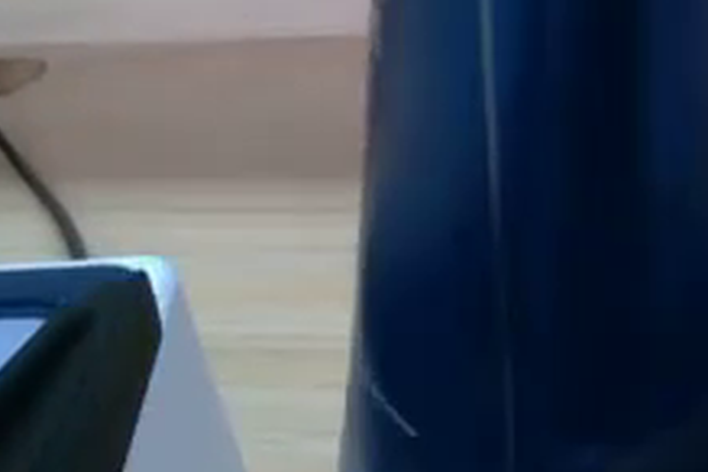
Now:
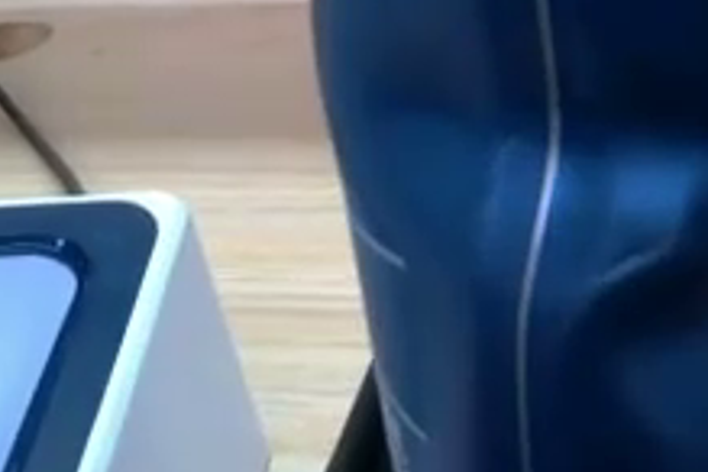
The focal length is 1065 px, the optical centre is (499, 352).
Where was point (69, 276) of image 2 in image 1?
hidden
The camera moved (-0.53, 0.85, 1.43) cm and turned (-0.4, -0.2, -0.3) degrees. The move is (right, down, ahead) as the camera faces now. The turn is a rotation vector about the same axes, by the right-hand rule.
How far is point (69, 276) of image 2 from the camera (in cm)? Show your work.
Same point in image 1: hidden, so can't triangulate
Depth by eye ≈ 17.3 cm
